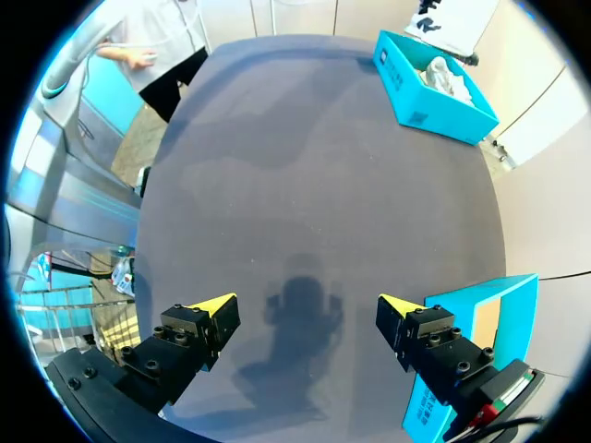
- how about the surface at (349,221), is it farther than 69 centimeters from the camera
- no
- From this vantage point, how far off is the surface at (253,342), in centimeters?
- I'd say 29.9 centimeters.
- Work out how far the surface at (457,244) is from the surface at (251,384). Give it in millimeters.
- That's roughly 526 millimeters.
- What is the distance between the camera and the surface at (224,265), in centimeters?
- 32.8 centimeters.
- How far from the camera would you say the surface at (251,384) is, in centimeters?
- Approximately 27.8 centimeters.
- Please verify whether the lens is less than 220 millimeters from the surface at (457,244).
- no
